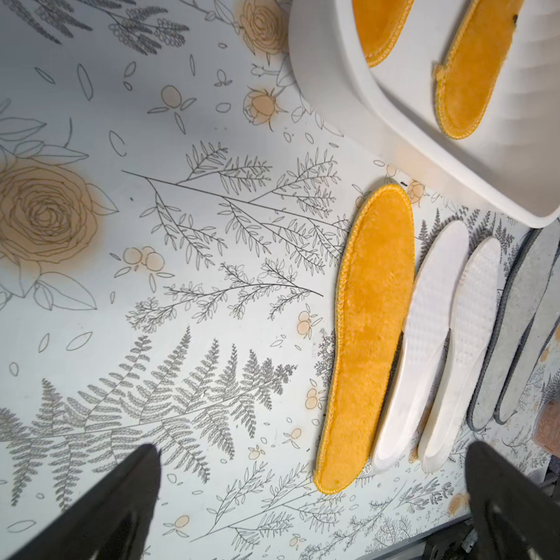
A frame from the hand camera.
Q: Turned upside down by a half turn, would the image show the orange insole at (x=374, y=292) in its right half?
A: no
Q: When the orange insole is dragged toward the photo's centre, which side of it leads, left or right?
A: left
